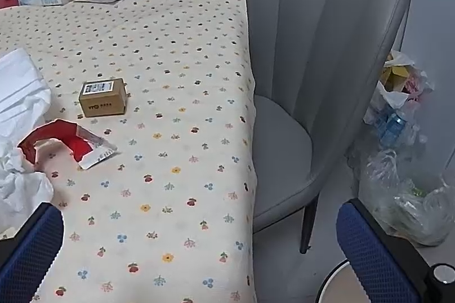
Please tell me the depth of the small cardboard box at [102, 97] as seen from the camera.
14 inches.
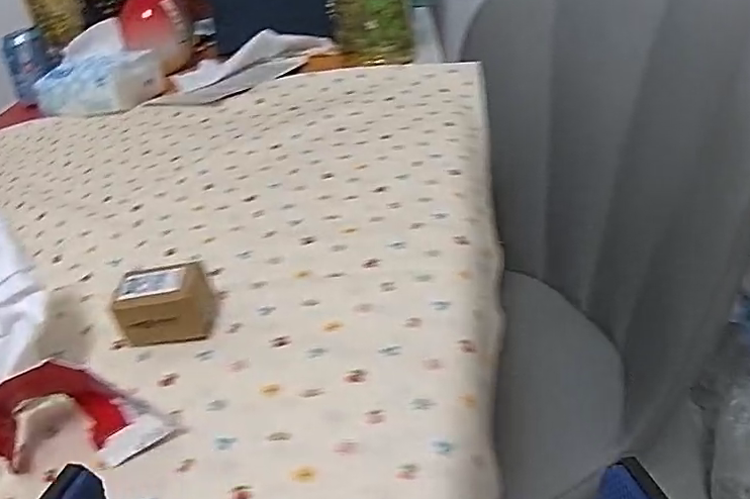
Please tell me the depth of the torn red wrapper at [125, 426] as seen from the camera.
10 inches.
